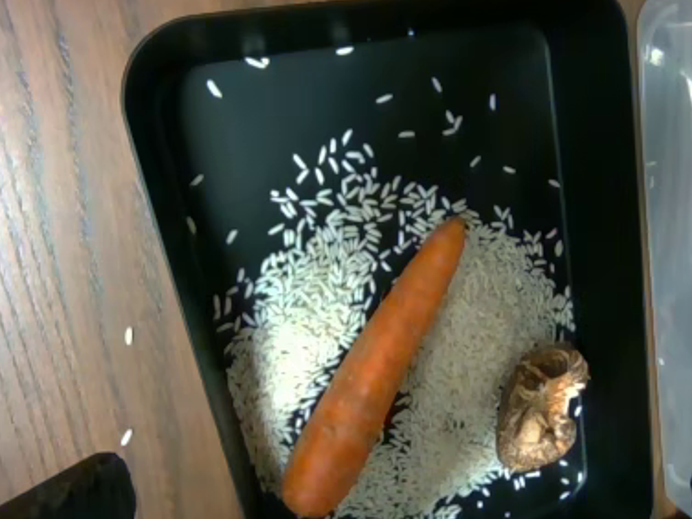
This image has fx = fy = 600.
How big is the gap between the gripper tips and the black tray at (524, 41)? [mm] My estimate: 216 millimetres.
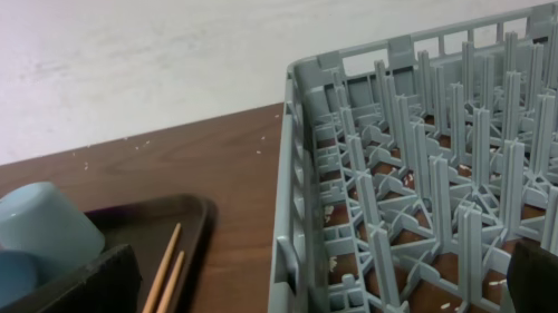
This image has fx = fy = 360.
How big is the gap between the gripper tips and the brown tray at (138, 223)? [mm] My estimate: 378 millimetres.
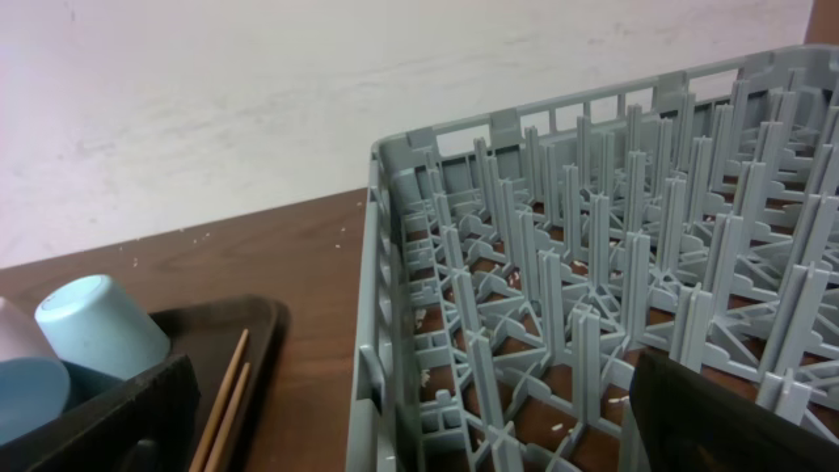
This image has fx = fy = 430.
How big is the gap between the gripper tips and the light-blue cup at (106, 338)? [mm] My estimate: 355 millimetres.
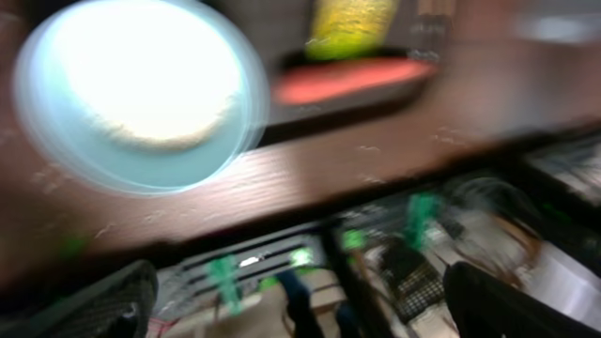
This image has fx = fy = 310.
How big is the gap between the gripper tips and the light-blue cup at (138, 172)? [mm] My estimate: 167 millimetres.
